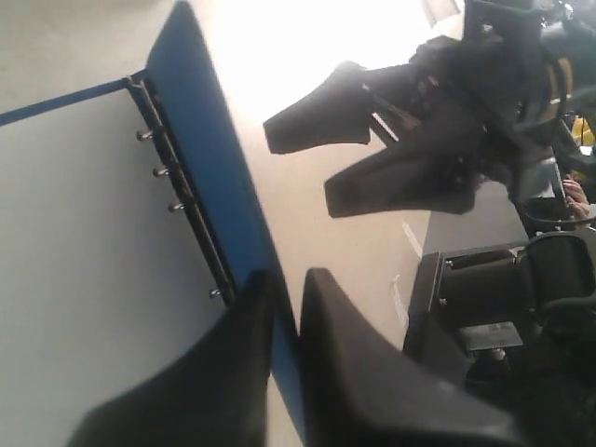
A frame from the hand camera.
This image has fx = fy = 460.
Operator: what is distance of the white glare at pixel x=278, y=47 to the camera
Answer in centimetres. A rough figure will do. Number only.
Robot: 47
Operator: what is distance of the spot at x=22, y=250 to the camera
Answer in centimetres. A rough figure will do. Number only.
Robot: 21
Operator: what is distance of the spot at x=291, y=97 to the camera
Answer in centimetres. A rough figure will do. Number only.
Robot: 46
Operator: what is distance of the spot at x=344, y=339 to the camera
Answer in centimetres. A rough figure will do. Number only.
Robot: 8
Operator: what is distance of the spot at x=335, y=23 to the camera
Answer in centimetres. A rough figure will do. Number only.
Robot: 62
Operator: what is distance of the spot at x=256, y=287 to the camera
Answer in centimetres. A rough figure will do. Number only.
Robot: 10
